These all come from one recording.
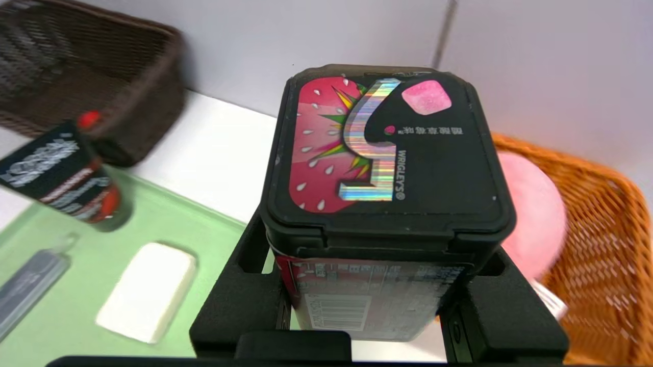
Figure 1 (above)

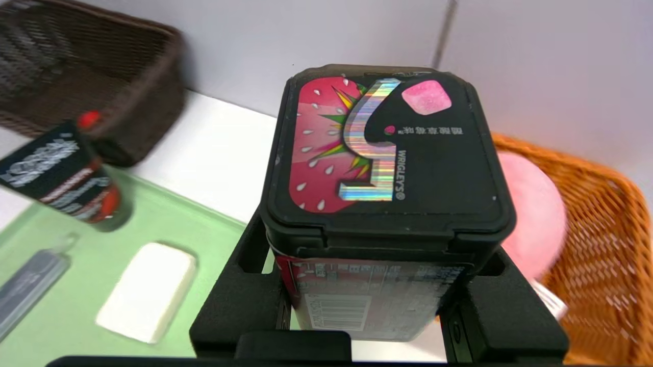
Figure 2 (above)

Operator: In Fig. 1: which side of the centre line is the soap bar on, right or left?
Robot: Left
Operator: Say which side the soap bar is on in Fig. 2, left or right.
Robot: Left
